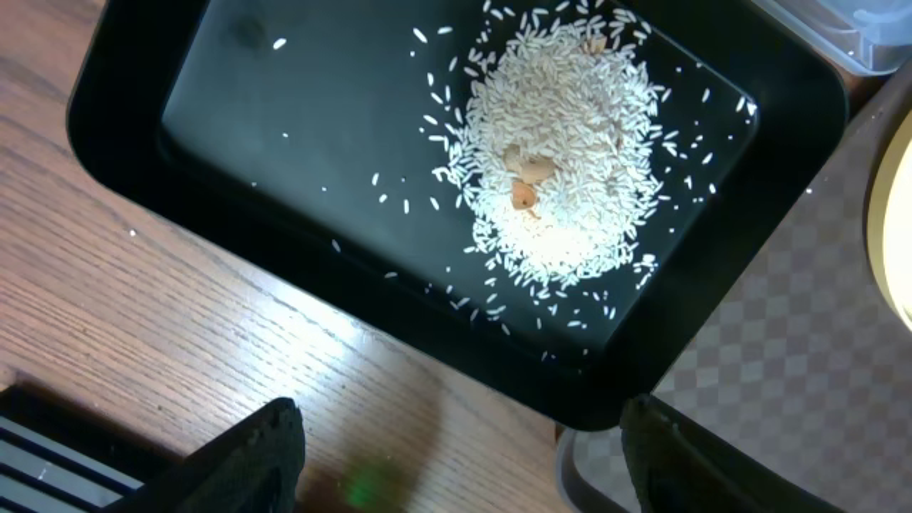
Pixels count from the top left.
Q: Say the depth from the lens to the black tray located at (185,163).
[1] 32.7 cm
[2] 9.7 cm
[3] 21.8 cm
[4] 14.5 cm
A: [3]
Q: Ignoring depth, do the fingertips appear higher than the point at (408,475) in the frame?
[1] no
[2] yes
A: [2]
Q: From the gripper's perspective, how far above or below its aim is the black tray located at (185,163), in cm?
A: Up 1.6 cm.
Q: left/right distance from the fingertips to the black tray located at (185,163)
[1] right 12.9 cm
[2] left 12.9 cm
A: [2]
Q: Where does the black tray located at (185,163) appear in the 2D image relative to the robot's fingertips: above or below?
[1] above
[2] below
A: [1]
